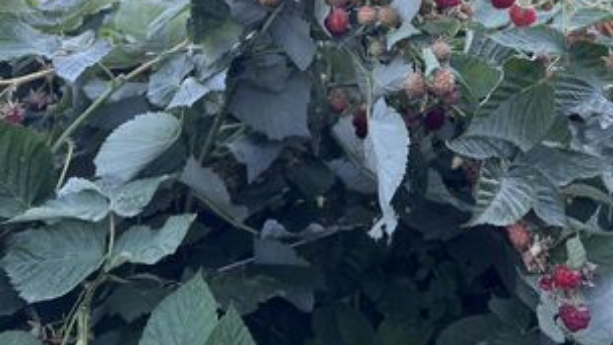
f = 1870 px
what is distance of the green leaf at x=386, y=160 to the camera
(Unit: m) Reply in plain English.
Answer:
I'd estimate 1.2 metres.
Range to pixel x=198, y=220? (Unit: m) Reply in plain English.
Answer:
Approximately 1.4 metres.
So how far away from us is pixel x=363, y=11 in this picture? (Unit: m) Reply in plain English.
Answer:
It's roughly 1.2 metres from the lens.
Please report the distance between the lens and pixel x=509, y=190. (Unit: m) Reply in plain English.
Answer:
The depth is 1.2 metres.
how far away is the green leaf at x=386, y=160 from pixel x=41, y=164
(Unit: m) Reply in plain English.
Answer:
Approximately 0.3 metres.
